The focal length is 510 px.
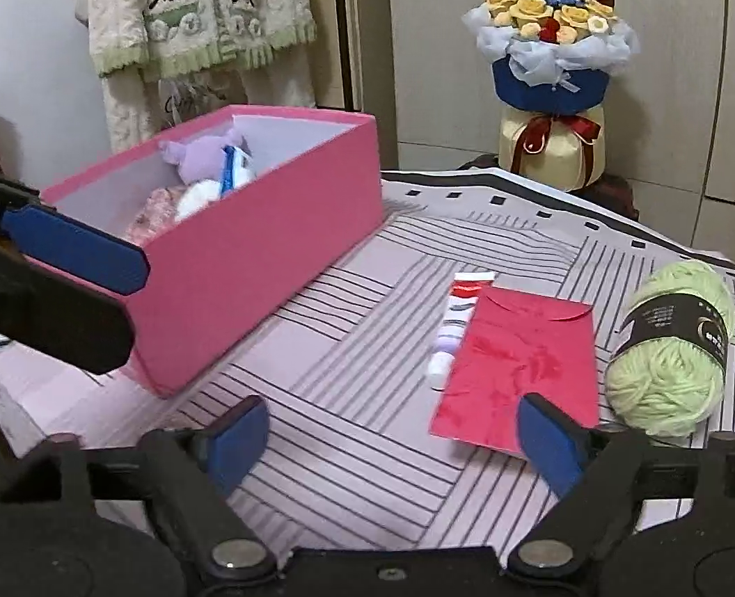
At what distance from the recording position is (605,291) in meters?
0.398

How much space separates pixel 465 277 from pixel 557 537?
1.242 ft

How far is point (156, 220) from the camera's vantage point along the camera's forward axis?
0.452 meters

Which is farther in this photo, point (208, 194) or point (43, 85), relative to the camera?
point (43, 85)

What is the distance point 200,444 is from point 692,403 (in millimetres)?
249

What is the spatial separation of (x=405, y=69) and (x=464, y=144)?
0.719ft

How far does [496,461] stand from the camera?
283 mm

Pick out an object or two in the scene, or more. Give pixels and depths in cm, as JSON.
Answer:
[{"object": "pink cardboard box", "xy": [258, 251], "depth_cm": 37.5}, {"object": "red paper envelope", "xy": [518, 361], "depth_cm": 30.8}, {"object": "pale green yarn ball", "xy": [669, 348], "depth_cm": 24.8}, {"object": "striped grey bedspread", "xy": [370, 361], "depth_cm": 36.0}]

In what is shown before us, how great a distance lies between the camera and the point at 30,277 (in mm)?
101

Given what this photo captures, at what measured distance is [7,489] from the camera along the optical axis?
0.064m

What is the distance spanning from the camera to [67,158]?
1466mm

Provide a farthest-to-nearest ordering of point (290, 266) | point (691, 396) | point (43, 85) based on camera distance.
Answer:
point (43, 85) > point (290, 266) > point (691, 396)

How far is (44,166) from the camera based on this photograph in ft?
4.632

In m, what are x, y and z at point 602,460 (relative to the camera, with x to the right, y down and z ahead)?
(0.041, 0.029, 0.082)

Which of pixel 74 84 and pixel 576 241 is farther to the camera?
pixel 74 84

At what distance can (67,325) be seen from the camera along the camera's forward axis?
0.355 ft

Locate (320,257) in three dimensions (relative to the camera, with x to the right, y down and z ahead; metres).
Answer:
(-0.040, -0.035, 0.441)

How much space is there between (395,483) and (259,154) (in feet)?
1.368
